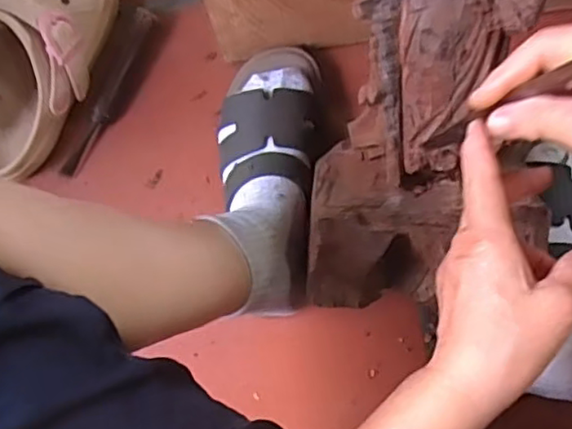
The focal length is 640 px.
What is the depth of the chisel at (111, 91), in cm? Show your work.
Edges: (144, 7), (64, 176)
True span ≈ 17.6 cm
Span in pixels = √((144 - 64)² + (176 - 7)²) = 187 px
Distance = focal length × true span / span in pixels = 640 × 17.6 / 187 = 60.2 cm
